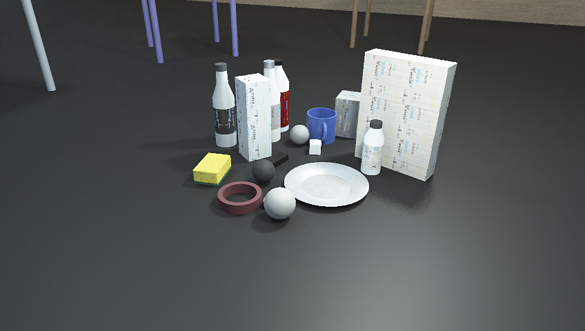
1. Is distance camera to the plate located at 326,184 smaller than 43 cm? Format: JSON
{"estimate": false}
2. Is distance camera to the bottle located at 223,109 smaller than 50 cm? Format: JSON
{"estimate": false}
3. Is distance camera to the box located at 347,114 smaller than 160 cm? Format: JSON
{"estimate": true}
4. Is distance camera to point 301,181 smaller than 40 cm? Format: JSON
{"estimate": false}
